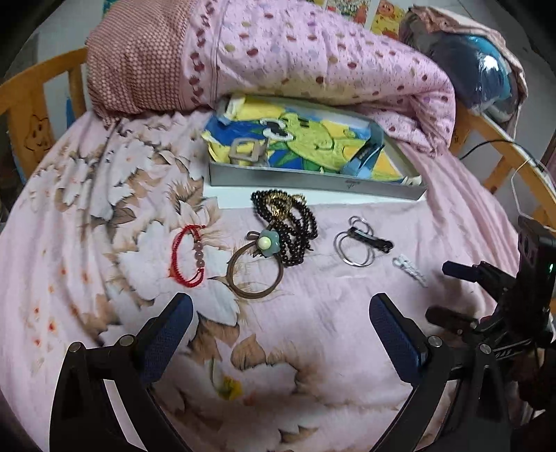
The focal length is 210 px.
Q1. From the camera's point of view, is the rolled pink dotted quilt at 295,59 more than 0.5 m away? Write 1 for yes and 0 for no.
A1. 0

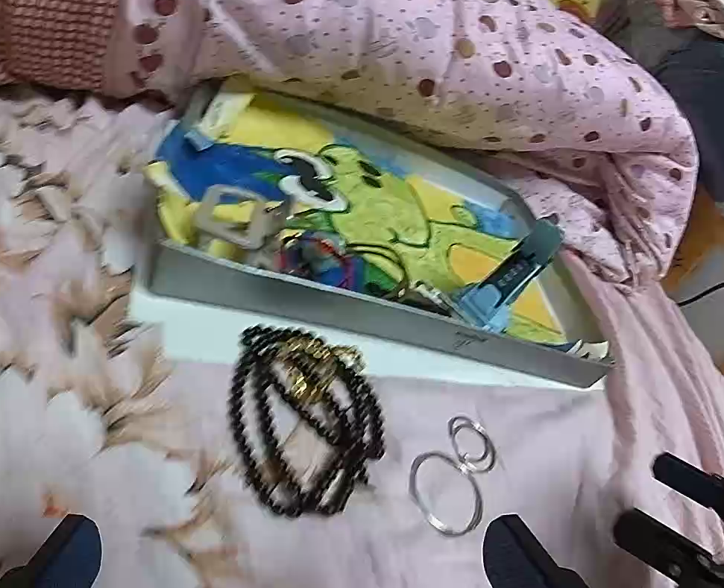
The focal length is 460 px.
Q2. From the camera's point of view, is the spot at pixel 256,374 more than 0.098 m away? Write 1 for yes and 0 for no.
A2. 1

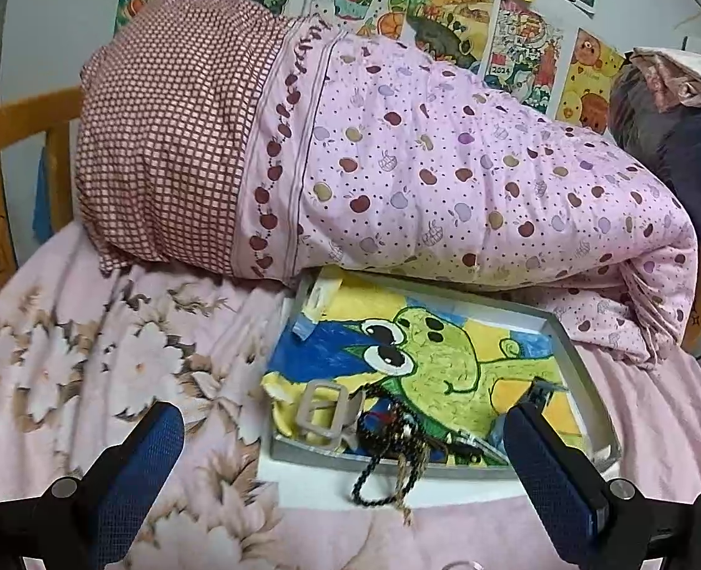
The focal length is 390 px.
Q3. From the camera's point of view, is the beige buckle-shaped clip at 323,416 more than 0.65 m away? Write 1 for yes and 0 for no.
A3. 0

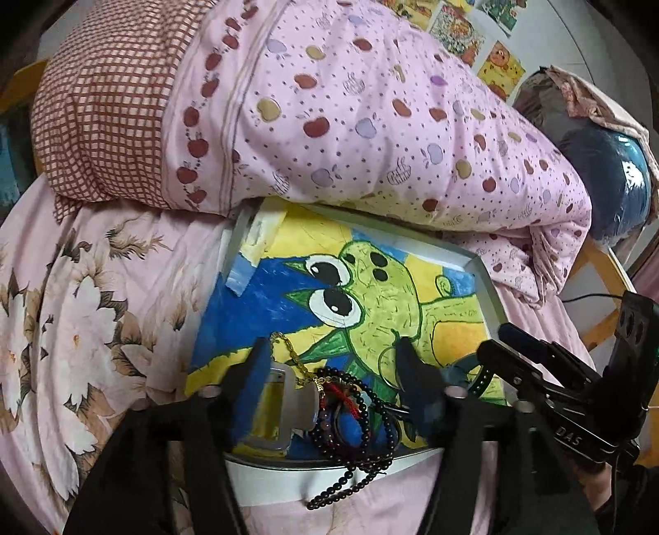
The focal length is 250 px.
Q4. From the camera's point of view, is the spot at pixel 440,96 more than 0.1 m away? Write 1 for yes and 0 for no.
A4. 1

